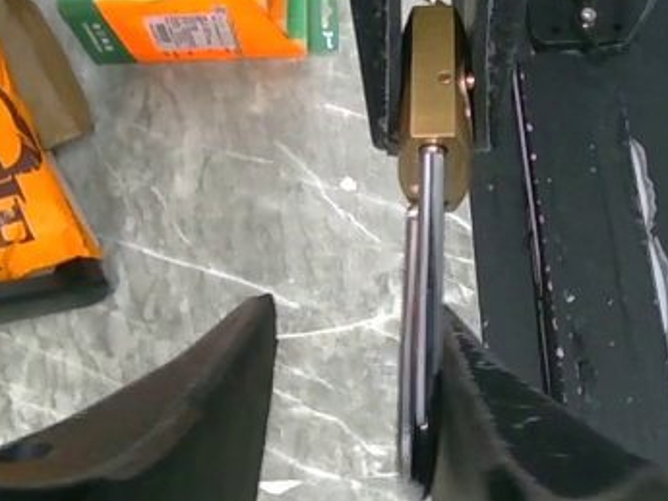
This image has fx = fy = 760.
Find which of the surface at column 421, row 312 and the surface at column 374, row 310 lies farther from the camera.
The surface at column 374, row 310, I'd say.

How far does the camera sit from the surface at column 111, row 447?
Close to 8.0 cm.

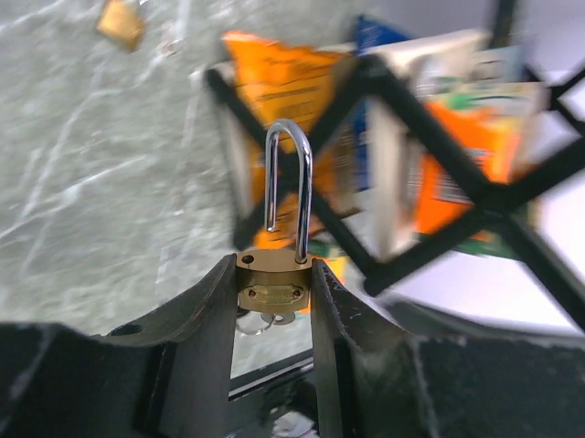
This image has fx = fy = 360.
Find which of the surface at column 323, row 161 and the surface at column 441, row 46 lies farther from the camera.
The surface at column 323, row 161, I'd say.

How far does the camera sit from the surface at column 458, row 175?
Close to 28.8 cm.

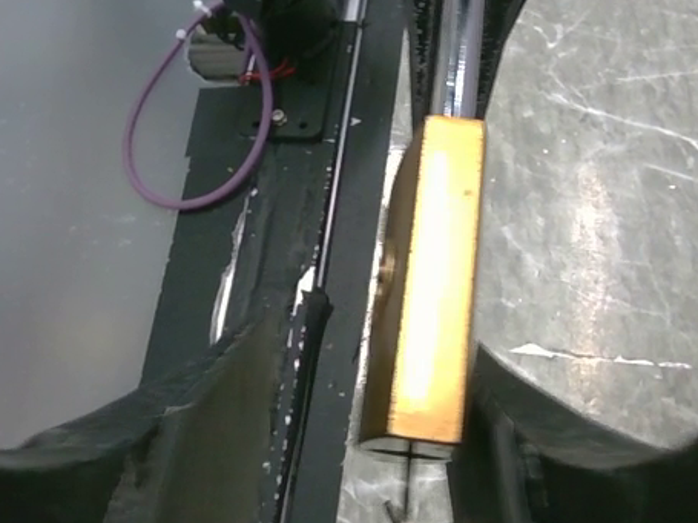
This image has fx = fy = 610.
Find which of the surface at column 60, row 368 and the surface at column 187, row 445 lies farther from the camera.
The surface at column 60, row 368, I'd say.

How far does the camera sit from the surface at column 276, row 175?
Close to 47.5 cm.

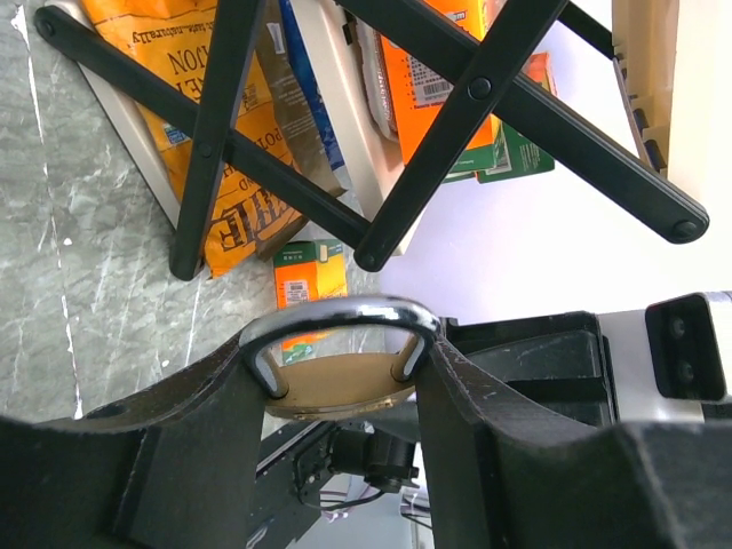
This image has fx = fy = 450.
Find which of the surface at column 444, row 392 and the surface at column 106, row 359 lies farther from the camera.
The surface at column 106, row 359, I'd say.

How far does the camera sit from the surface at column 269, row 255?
Close to 51.6 cm.

